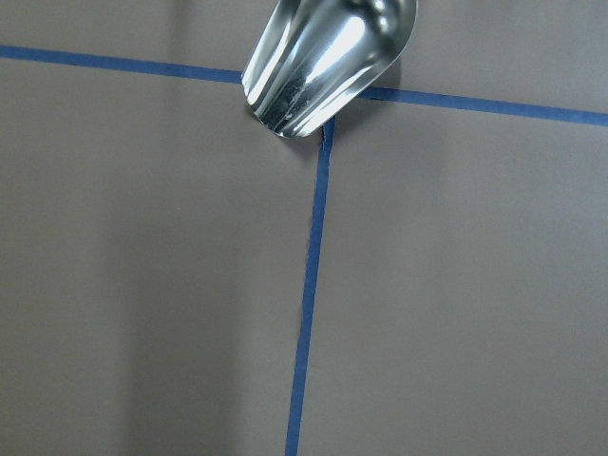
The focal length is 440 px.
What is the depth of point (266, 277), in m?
0.36
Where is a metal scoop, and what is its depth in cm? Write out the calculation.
Pixel: (321, 49)
Edge pixels: (245, 68), (387, 68)
Span in the image = 387 − 245 = 142 px
True span ≈ 10.8 cm
Depth = focal length × true span / span in the image = 440 × 10.8 / 142 = 33.5 cm
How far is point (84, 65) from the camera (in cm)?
35.5
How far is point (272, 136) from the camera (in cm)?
35.7
